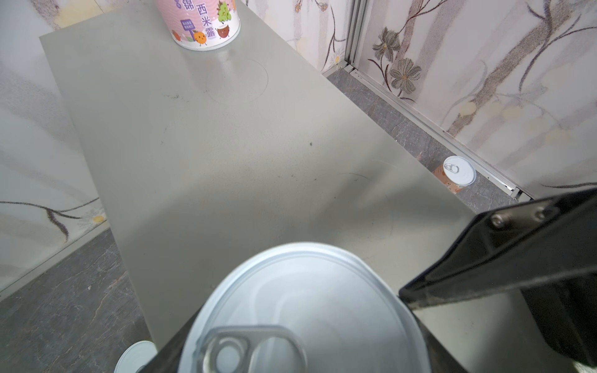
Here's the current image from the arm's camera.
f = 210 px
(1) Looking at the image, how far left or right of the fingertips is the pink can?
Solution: Left 95 mm
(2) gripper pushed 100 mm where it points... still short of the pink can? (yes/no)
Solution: Yes
